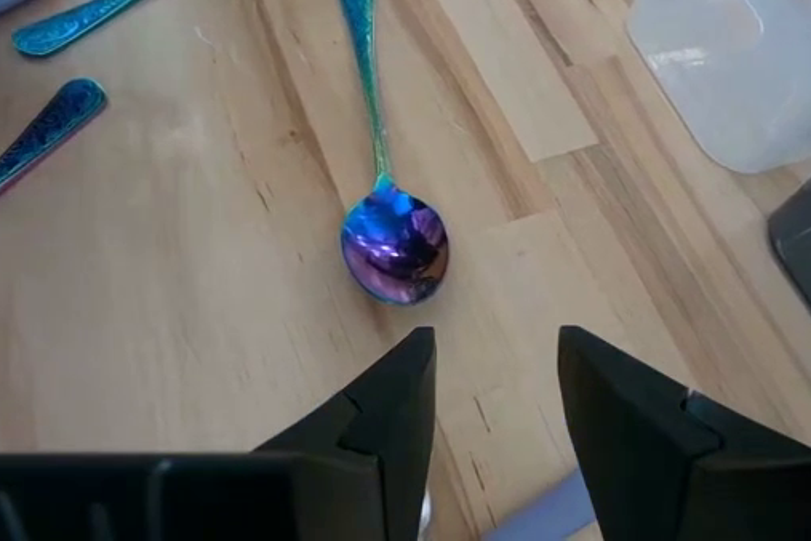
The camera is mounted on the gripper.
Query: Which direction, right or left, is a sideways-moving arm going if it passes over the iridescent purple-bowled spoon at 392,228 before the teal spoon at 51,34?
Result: Left
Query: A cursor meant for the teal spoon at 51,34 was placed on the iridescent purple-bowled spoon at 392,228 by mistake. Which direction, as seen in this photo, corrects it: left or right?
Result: Left
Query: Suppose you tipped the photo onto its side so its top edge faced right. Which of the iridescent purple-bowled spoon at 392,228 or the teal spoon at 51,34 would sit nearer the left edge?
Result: The iridescent purple-bowled spoon
